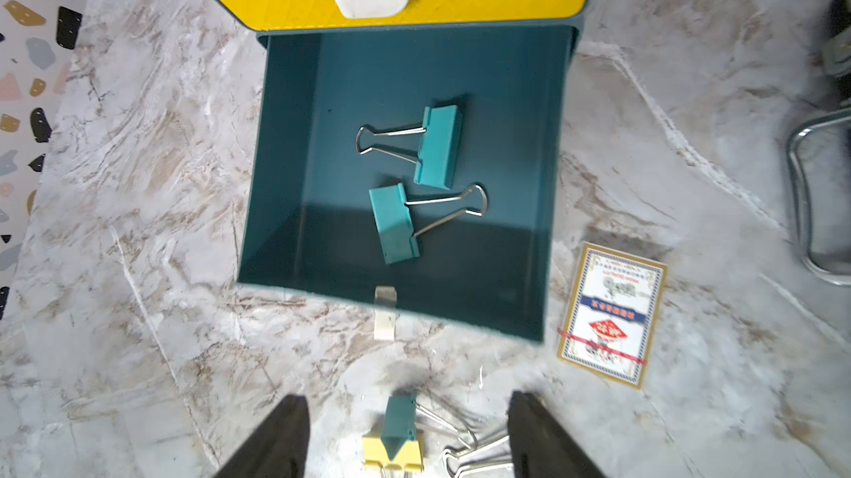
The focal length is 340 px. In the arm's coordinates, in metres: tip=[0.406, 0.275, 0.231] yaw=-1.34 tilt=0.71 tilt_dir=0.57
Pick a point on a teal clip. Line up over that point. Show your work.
Teal clip: at (435, 158)
Where the gripper would land: (478, 329)
Error right in the image ≈ -0.017 m
Error up in the image ≈ 0.114 m
Image right, in the arm's axes = (cos(yaw), sin(yaw)) = (cos(-1.34), sin(-1.34)) = (0.229, -0.973)
Image up, in the arm's axes = (-sin(yaw), cos(yaw)) = (0.973, 0.229)
Move = error right × image right + error up × image up = -0.017 × (0.229, -0.973) + 0.114 × (0.973, 0.229) = (0.107, 0.043) m
New position = tip + move = (0.406, 0.275) + (0.107, 0.043) = (0.513, 0.318) m
Distance to move = √(0.107² + 0.043²) = 0.115 m
Lined up before the move (within 0.02 m)? 0.115 ≥ 0.02, so no
